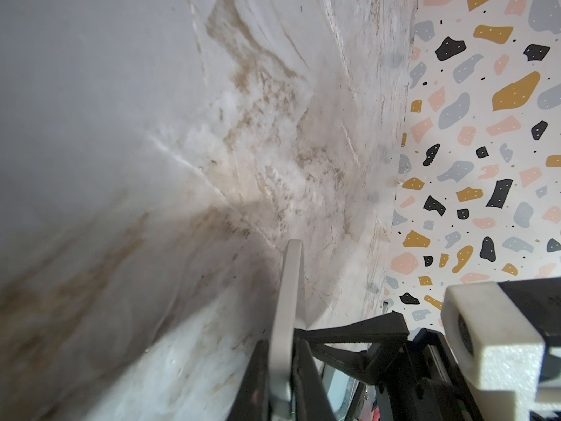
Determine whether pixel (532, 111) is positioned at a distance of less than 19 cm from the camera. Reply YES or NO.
NO.
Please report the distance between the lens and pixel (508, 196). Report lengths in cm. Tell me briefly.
43.0 cm from the camera.
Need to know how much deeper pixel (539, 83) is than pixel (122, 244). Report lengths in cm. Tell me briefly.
30.2 cm.
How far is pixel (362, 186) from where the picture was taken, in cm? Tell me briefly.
Roughly 27.3 cm from the viewpoint.
